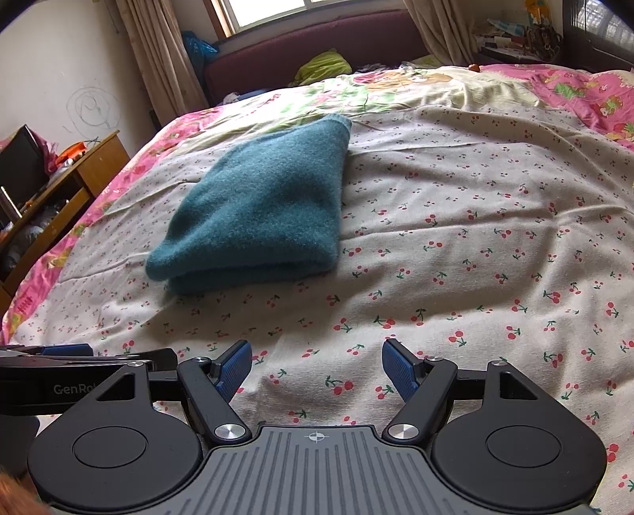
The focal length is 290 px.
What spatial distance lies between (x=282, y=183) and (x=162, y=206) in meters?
0.295

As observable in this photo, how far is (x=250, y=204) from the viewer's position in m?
0.290

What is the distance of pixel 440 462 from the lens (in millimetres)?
45

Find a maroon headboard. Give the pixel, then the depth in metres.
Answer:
(317, 52), 1.604 metres

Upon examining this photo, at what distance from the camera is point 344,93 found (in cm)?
74.7

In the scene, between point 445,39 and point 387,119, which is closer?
point 387,119

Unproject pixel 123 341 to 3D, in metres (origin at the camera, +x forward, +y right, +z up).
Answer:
(0.259, -0.207, -0.071)

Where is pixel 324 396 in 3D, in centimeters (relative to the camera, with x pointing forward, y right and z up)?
(18.4, 0.4, -8.1)

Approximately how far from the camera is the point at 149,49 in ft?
4.898

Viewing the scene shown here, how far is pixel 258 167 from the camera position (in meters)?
0.333

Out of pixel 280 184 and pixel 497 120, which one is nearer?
pixel 280 184

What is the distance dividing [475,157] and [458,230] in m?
0.178

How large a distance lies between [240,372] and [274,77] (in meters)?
2.208

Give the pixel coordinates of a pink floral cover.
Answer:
[575, 91]

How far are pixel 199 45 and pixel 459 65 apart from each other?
186.3 centimetres

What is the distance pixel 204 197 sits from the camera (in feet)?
1.127

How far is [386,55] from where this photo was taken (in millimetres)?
1545

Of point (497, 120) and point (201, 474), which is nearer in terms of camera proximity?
point (201, 474)

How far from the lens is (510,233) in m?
0.247
